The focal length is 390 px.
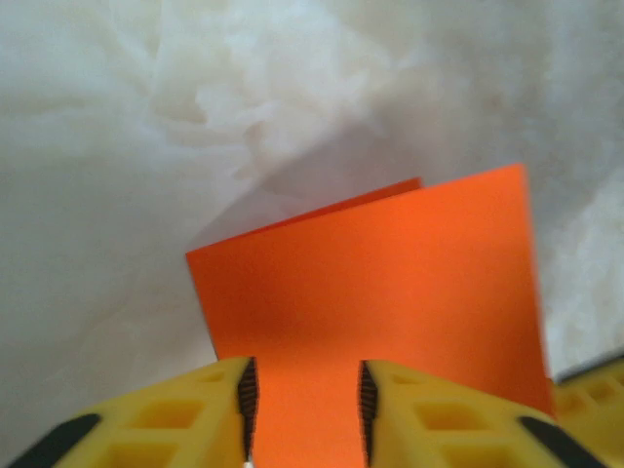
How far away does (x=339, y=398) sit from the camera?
0.12 metres

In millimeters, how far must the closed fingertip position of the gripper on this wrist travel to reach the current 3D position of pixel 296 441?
38

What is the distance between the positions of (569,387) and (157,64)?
0.583 ft

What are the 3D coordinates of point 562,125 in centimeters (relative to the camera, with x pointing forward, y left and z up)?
(22.5, -15.2, 6.7)

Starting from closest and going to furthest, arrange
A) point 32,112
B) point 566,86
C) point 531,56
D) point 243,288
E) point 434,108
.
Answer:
point 32,112, point 243,288, point 434,108, point 531,56, point 566,86

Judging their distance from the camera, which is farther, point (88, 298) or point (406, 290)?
point (406, 290)

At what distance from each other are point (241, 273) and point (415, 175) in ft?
0.28

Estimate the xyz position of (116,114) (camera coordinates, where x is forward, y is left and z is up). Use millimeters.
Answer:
(96, 47, 31)

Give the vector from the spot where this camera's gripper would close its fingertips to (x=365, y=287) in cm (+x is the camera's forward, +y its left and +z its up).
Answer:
(1.7, -1.6, 2.0)

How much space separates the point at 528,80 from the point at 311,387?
7.75 inches

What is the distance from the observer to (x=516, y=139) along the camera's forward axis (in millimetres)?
197

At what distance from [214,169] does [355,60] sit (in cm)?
6.8

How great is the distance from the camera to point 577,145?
9.33 inches

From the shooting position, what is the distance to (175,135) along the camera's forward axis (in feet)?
0.34

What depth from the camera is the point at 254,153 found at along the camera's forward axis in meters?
0.12

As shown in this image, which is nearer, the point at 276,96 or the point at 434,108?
the point at 276,96

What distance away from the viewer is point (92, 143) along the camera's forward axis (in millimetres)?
93

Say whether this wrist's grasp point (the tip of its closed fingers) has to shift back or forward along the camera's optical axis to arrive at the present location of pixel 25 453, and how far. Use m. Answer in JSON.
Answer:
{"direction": "back", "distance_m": 0.040}

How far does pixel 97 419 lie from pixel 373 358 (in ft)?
0.25

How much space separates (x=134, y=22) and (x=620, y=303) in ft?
1.13

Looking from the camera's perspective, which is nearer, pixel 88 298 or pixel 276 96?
pixel 88 298

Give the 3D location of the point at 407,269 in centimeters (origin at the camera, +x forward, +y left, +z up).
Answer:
(11.1, -2.9, -0.9)

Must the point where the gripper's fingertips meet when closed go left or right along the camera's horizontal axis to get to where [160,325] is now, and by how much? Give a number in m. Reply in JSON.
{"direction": "left", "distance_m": 0.039}

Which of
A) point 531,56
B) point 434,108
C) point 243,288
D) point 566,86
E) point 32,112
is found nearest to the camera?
point 32,112

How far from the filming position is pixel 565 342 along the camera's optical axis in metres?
0.23

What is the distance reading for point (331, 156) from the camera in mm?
132

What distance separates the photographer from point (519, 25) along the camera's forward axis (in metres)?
0.20
